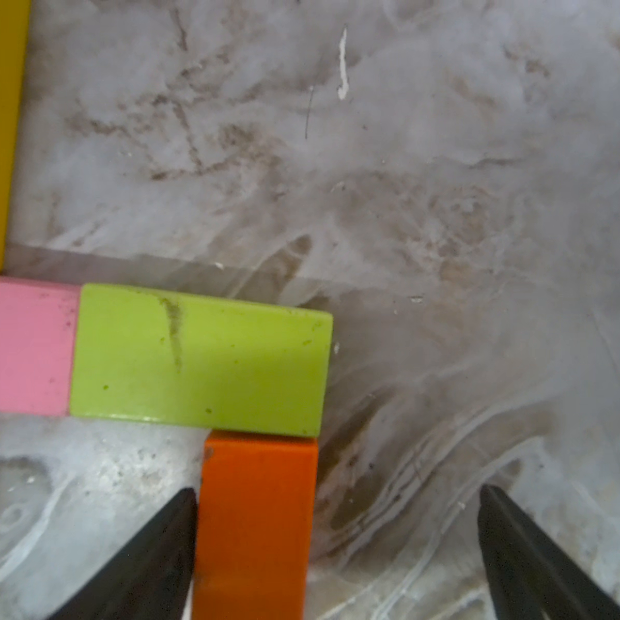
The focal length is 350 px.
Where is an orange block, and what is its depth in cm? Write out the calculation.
Pixel: (260, 470)
Edge pixels: (198, 524), (310, 534)
Apparent size = sqrt((310 - 198)^2 + (534 - 524)^2) = 112 px
Actual size: about 2.8 cm
Distance from the camera = focal length * actual size / apparent size = 350 * 2.8 / 112 = 8.7 cm
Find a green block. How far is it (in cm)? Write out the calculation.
Pixel: (191, 360)
Edge pixels: (75, 348), (326, 372)
Apparent size = sqrt((326 - 75)^2 + (372 - 348)^2) = 252 px
Actual size: about 5.9 cm
Distance from the camera = focal length * actual size / apparent size = 350 * 5.9 / 252 = 8.2 cm
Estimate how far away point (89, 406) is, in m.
0.082
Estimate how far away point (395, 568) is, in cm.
10.9
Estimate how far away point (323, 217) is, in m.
0.102
